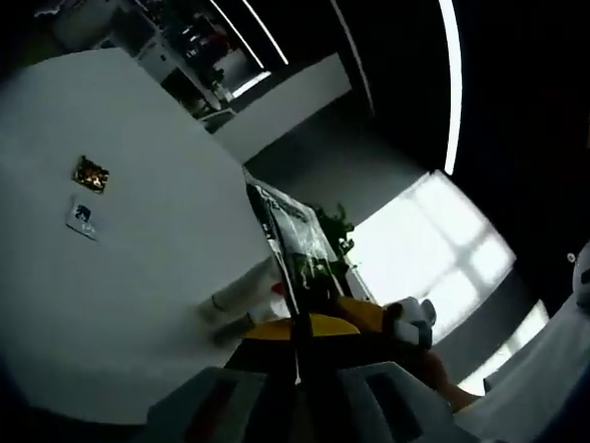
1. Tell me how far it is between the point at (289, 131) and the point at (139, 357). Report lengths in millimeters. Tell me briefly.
The distance separating the point at (289, 131) and the point at (139, 357) is roughly 4078 mm.
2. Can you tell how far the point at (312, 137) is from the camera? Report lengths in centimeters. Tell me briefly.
The point at (312, 137) is at a depth of 355.0 cm.
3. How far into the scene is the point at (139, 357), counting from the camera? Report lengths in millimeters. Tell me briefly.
The camera is separated from the point at (139, 357) by 152 mm.
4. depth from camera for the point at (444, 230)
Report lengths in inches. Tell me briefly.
From where the picture was taken, the point at (444, 230) is about 84.0 in away.
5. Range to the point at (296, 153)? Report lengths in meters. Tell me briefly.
Looking through the camera, the point at (296, 153) is about 3.520 m away.
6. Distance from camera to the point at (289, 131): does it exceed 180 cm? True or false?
true
